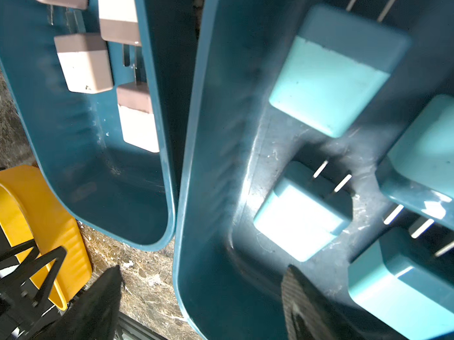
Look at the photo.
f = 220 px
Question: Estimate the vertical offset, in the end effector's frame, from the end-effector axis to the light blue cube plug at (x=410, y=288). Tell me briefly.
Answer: It's 2.7 cm down.

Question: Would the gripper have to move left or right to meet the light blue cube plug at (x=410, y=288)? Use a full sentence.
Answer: From the hand's current position, the light blue cube plug at (x=410, y=288) is to the right.

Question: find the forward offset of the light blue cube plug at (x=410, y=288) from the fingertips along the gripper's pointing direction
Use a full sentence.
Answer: The gripper's remaining advance to be level with the light blue cube plug at (x=410, y=288) is 1.3 cm.

